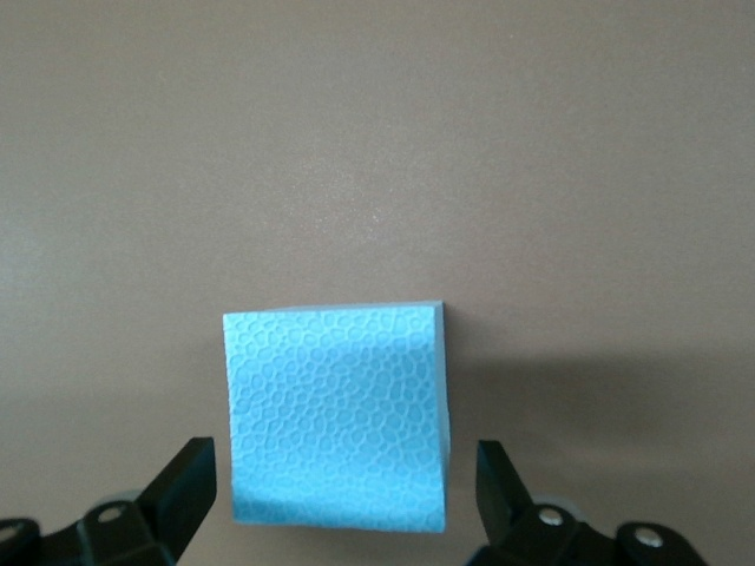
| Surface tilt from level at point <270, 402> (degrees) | 2 |
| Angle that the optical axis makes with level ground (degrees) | 80 |
